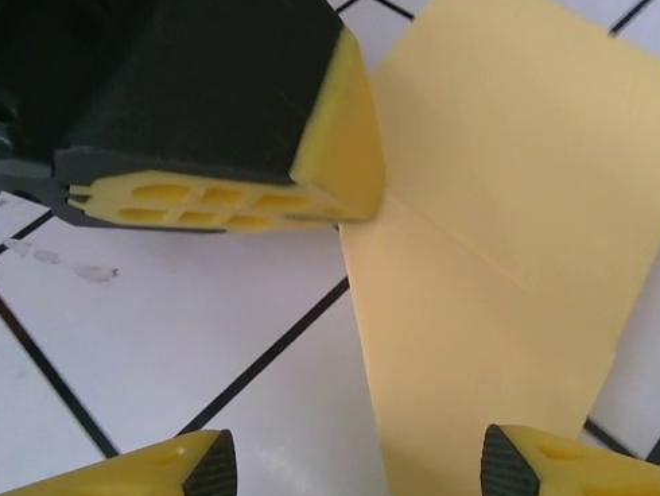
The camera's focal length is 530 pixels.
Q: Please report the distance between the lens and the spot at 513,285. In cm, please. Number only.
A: 14.2
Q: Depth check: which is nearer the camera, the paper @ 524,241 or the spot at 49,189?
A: spot at 49,189
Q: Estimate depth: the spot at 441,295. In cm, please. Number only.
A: 13.9
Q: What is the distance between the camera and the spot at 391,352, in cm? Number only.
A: 13.8
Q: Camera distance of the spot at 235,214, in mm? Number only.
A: 116
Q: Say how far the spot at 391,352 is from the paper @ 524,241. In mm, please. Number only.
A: 49
